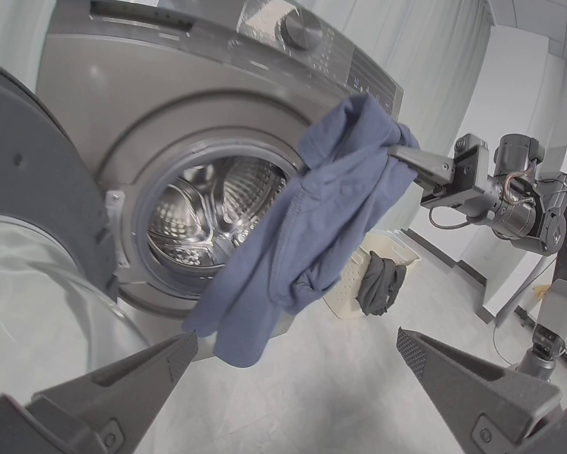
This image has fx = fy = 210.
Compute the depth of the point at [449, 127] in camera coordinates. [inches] 65.6 inches, roughly.
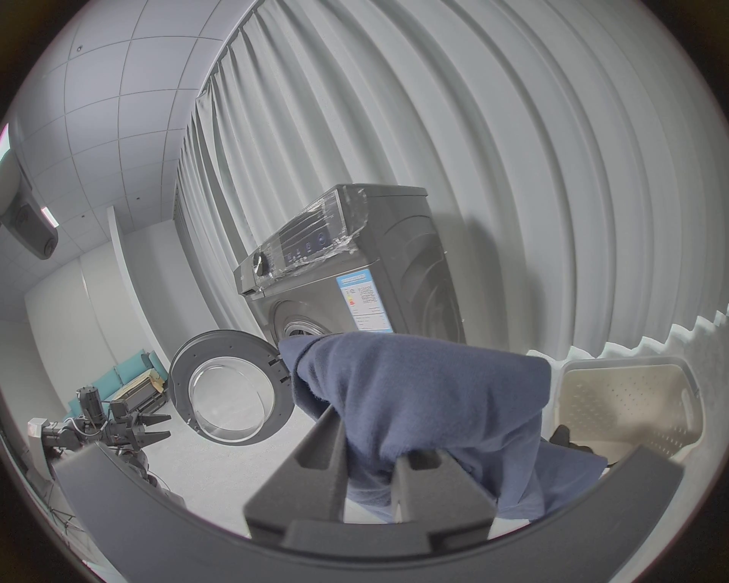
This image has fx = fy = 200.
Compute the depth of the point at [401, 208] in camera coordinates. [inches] 15.6 inches, roughly.
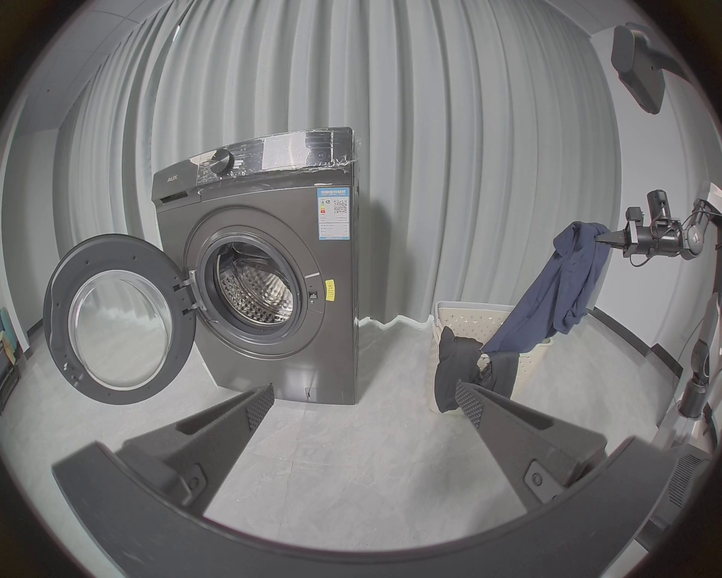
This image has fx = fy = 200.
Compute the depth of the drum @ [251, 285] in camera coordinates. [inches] 30.4 inches, roughly.
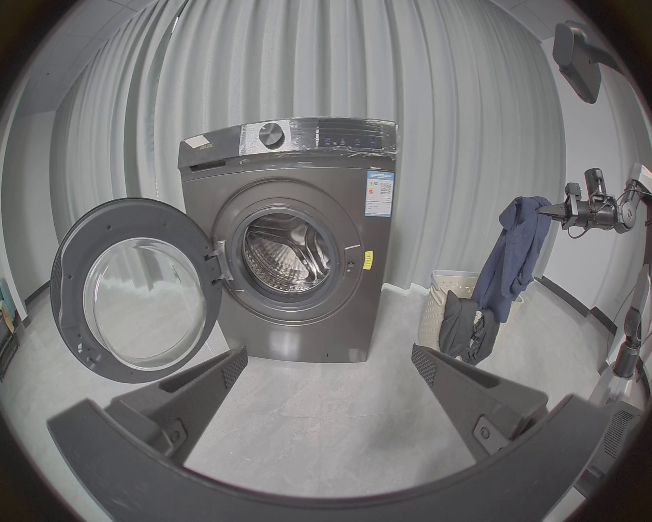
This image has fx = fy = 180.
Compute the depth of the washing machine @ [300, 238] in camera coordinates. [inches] 28.8 inches, roughly.
